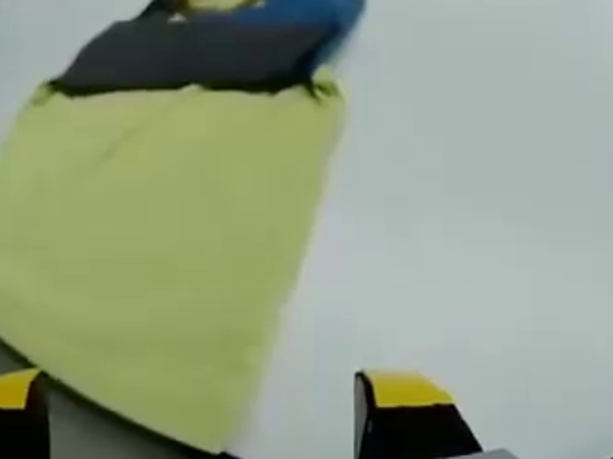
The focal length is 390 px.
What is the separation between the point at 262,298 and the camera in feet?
0.636

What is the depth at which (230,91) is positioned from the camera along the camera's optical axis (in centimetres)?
29.2

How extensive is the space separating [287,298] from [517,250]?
12.3 centimetres

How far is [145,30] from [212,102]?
20.0 cm

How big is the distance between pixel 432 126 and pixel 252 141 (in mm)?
120

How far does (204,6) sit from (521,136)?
359 mm

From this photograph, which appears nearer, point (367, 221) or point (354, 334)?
point (354, 334)

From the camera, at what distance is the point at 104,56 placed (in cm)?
36.9

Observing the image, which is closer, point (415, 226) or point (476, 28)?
point (415, 226)

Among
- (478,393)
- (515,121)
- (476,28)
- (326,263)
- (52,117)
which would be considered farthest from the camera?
(52,117)

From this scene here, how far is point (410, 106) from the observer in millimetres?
252

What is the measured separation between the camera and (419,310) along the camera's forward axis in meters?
0.179

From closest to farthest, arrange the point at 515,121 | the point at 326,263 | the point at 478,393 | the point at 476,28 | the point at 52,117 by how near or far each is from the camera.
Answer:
the point at 478,393
the point at 326,263
the point at 515,121
the point at 476,28
the point at 52,117

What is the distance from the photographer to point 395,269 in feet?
0.634

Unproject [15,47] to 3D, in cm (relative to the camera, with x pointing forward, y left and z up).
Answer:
(54.2, 54.0, 35.8)

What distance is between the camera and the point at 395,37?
0.298 metres

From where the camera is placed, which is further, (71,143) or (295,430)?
(71,143)

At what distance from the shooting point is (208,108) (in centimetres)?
28.4

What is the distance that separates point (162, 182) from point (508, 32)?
0.315 meters

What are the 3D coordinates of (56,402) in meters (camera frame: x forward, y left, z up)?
(0.176, 0.135, -0.104)

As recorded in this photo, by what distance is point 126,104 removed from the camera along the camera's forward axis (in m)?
0.312

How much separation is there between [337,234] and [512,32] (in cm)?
25.2

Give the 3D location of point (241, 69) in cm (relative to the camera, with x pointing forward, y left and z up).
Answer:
(29.6, 4.8, 12.9)
